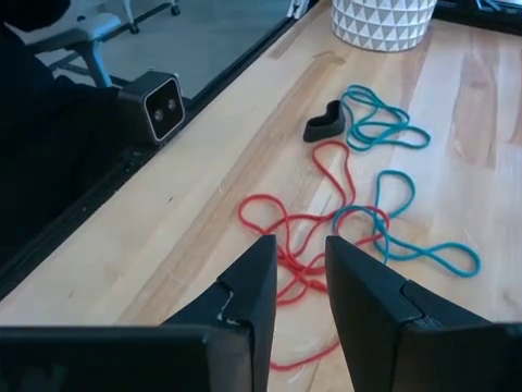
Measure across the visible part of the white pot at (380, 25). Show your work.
True size ≈ 11.9 cm
Opposite edges: (332, 26), (426, 26)
Size in pixels = 426 - 332 = 94 px
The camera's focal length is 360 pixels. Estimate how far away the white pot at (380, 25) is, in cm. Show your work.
Distance from the camera = focal length * true size / size in pixels = 360 * 11.9 / 94 = 45.6 cm
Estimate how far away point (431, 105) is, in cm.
37.4
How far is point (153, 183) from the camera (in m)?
0.281
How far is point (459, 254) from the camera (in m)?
0.246
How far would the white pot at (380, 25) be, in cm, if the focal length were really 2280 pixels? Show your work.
Distance from the camera = focal length * true size / size in pixels = 2280 * 11.9 / 94 = 288.6 cm
